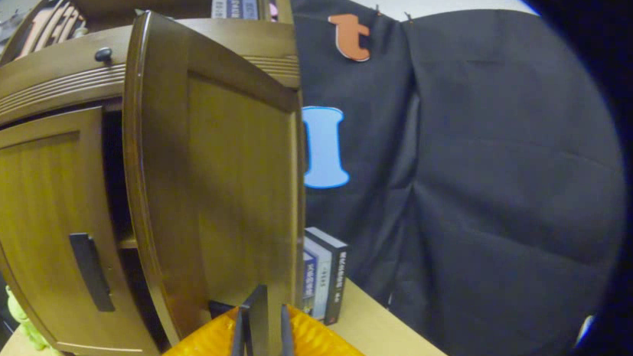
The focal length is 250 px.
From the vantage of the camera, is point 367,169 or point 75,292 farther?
point 367,169

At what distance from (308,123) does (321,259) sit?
45.5 centimetres

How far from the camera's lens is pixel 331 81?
2.606 feet

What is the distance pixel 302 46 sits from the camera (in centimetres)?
75.2

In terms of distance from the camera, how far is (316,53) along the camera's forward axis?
30.37 inches

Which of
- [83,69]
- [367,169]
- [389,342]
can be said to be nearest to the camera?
[83,69]

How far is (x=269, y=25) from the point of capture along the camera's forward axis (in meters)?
0.31

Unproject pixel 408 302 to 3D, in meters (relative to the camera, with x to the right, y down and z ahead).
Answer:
(0.445, 0.593, 0.918)

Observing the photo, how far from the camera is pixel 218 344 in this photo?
0.08 m

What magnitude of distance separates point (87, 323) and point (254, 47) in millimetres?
517

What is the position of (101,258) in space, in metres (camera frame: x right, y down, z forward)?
(-0.244, 0.100, 0.187)

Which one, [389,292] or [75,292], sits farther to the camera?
[389,292]

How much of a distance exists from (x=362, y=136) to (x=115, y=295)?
33.18 inches

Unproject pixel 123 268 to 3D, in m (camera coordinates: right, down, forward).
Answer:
(-0.228, 0.120, 0.209)

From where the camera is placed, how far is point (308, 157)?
0.77 metres

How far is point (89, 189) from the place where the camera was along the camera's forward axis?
177 millimetres

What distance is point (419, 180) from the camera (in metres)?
0.93

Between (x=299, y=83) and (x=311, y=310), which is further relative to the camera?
(x=311, y=310)

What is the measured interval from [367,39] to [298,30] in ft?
0.96

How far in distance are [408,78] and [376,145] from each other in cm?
37.9

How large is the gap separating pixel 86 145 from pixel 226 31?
25.2cm

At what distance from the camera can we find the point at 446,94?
2.645 feet

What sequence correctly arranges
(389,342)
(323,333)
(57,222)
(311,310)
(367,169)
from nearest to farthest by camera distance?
(323,333) → (57,222) → (389,342) → (311,310) → (367,169)
